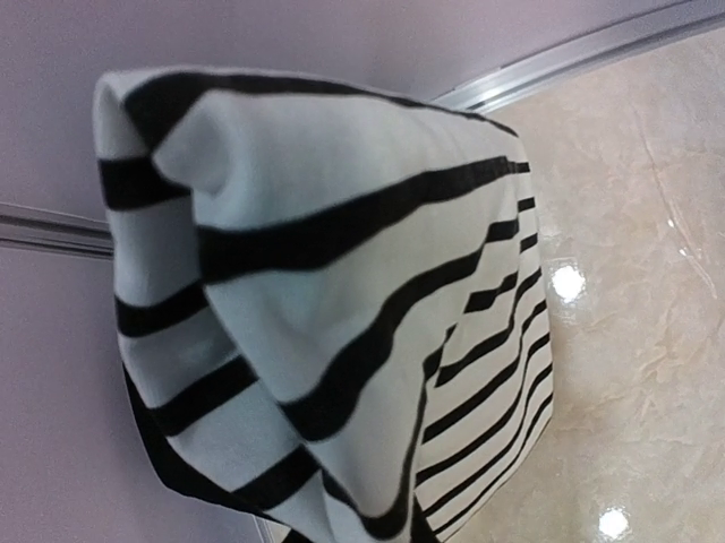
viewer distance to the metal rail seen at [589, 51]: 9.2 inches
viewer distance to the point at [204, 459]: 2.6 inches
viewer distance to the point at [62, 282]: 12.3 inches
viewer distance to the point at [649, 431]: 7.7 inches
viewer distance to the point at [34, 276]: 11.2 inches
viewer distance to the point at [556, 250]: 9.5 inches
